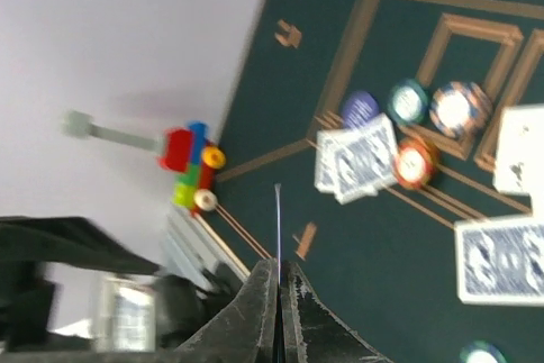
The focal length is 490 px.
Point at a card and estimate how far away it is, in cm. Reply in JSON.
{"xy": [515, 262], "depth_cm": 36.6}
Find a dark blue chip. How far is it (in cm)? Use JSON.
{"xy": [360, 110], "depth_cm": 50.8}
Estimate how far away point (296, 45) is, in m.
0.617
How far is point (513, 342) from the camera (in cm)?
36.1
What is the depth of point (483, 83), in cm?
40.2
